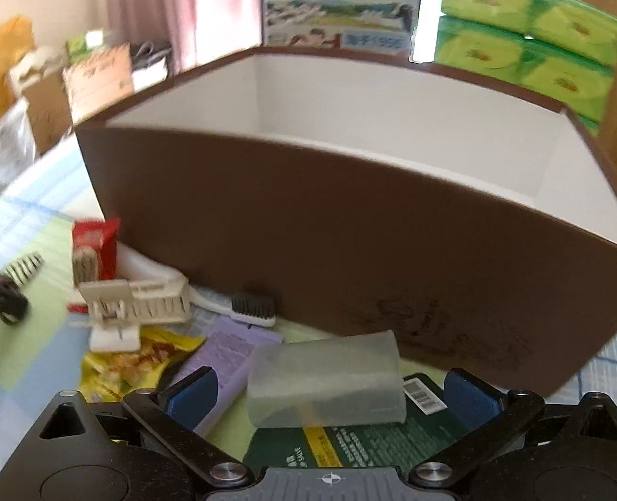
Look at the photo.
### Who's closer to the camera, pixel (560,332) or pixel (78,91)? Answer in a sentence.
Of pixel (560,332) and pixel (78,91), the one in front from the camera's view is pixel (560,332).

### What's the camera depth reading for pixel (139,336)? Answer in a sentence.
Pixel (139,336) is at a depth of 18.2cm.

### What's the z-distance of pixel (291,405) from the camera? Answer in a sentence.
From the lens, pixel (291,405) is about 15.2cm away.

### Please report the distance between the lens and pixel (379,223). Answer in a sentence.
Pixel (379,223) lies at roughly 14.1cm from the camera.

